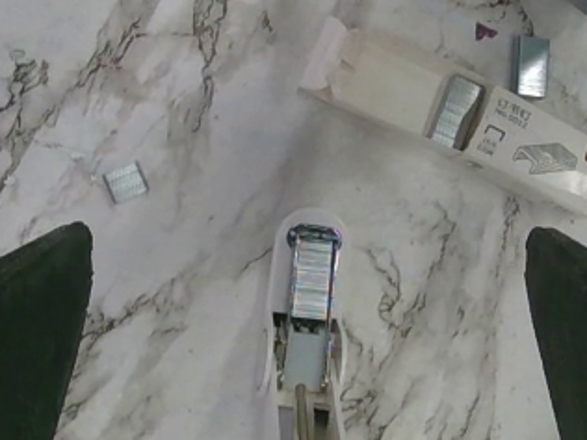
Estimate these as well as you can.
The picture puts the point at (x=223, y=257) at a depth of 0.267 m.
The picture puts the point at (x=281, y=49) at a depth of 0.269 m.
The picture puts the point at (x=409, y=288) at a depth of 0.276 m.
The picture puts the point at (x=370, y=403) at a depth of 0.274 m.
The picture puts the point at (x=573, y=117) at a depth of 0.285 m.
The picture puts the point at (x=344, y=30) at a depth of 0.263 m.
